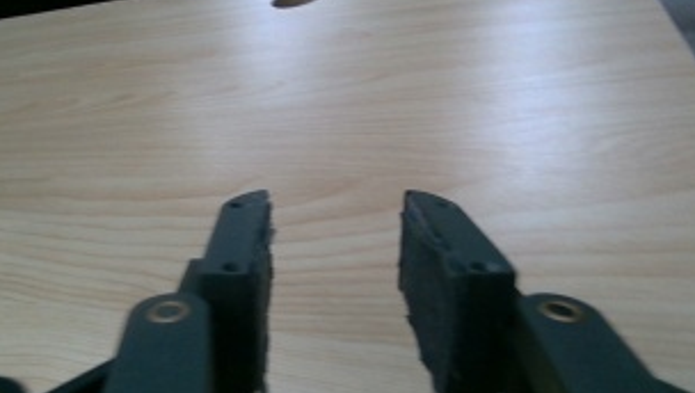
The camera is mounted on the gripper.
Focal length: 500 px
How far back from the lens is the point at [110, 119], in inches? 12.5 inches.
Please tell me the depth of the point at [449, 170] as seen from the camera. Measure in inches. 8.7 inches.
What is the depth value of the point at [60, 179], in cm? 26.9 centimetres.
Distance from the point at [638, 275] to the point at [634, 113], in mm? 95 millimetres.
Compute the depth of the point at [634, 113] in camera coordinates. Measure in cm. 23.1 centimetres.
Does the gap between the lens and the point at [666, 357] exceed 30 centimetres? Nope.
